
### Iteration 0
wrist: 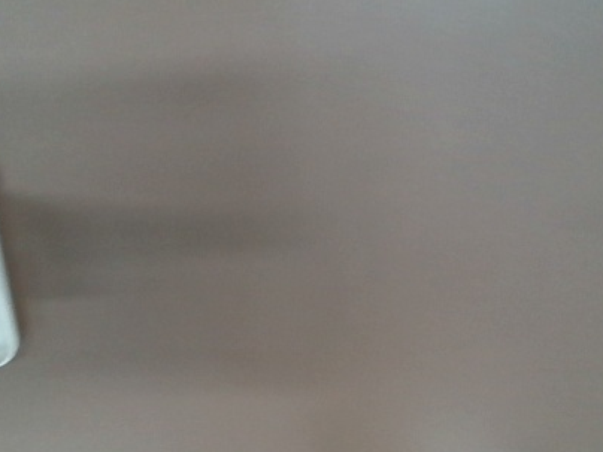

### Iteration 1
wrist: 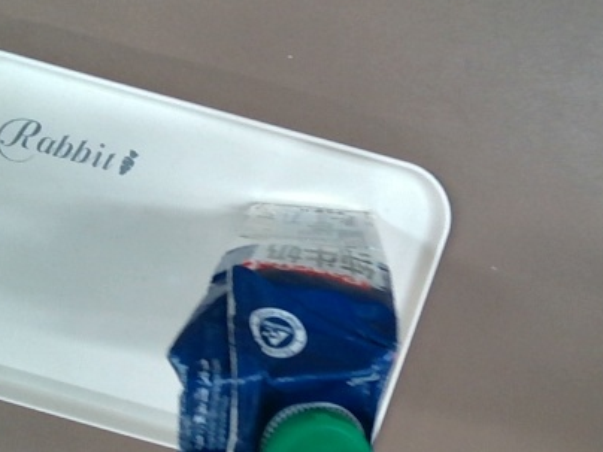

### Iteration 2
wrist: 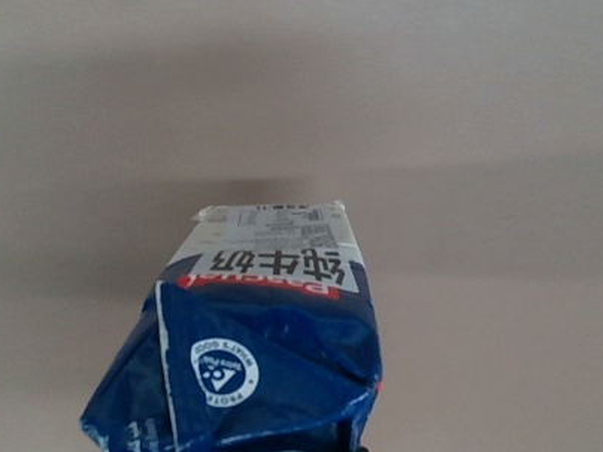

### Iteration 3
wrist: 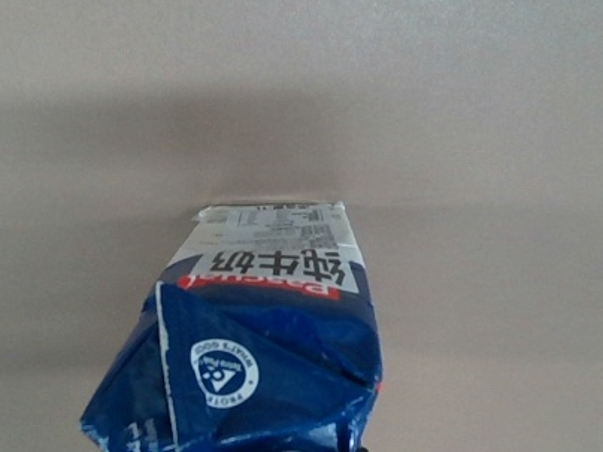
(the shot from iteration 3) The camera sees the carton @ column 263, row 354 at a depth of 13.8cm.
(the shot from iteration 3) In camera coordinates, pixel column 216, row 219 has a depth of 26.6cm.
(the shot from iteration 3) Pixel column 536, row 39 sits 27.5cm from the camera.
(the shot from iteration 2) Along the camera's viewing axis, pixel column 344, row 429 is 12.8cm out.
